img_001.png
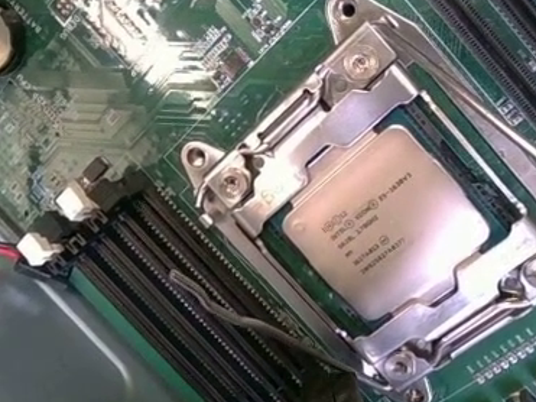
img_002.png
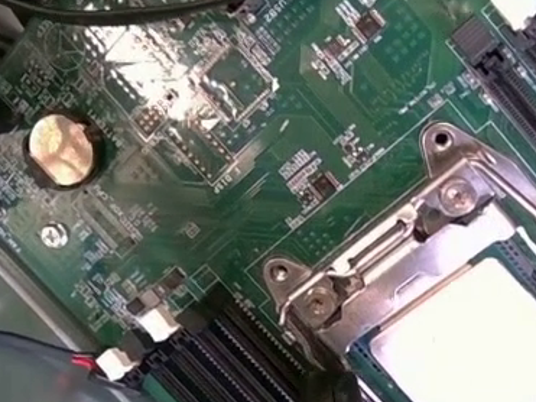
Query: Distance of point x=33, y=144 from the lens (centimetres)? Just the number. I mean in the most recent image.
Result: 16.4
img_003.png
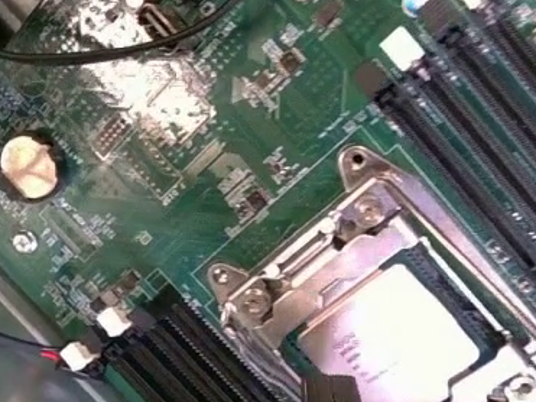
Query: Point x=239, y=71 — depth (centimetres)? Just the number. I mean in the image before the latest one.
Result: 15.1
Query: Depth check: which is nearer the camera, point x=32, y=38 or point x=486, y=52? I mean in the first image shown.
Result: point x=486, y=52
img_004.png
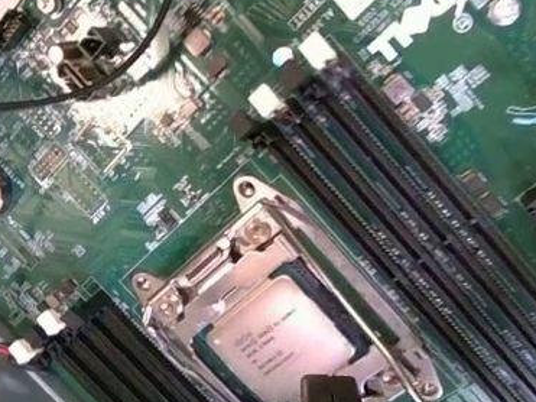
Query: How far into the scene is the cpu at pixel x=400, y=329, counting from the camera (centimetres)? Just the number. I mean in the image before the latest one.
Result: 16.5
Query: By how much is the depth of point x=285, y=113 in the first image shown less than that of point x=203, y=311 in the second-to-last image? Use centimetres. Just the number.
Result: 4.0
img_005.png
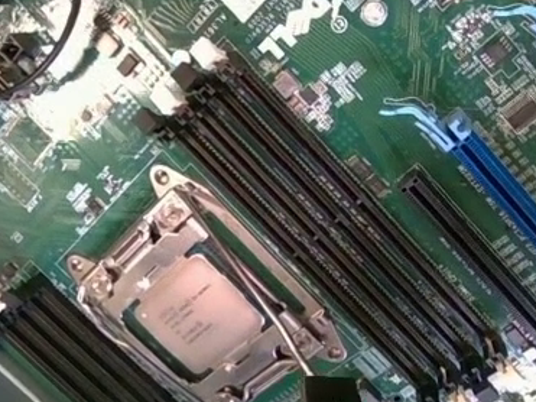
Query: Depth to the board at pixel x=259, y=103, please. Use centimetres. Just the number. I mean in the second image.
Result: 15.1
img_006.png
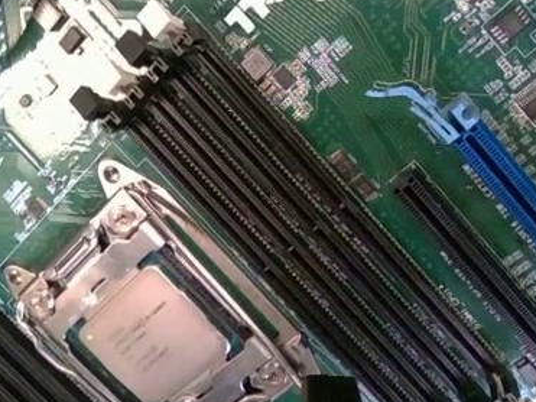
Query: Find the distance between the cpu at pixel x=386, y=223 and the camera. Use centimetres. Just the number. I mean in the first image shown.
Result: 14.8
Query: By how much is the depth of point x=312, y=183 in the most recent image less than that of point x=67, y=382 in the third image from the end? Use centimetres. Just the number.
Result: 7.1
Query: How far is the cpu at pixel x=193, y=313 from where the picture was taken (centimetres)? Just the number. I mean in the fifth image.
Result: 22.1
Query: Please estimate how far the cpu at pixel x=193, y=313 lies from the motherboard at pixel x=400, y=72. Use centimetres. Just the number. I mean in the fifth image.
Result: 11.7
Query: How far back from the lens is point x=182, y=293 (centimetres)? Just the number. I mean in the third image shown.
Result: 18.8
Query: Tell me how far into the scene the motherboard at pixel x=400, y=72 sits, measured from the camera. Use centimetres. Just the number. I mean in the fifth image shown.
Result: 18.6
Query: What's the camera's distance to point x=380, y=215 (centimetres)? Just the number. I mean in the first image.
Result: 14.7
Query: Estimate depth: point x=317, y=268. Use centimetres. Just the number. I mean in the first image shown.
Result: 15.6
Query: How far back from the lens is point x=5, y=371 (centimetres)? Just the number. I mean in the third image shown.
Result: 18.0
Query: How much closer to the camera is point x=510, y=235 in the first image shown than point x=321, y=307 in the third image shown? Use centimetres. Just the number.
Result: 2.9
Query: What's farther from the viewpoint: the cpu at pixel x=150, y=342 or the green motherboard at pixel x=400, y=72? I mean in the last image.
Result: cpu
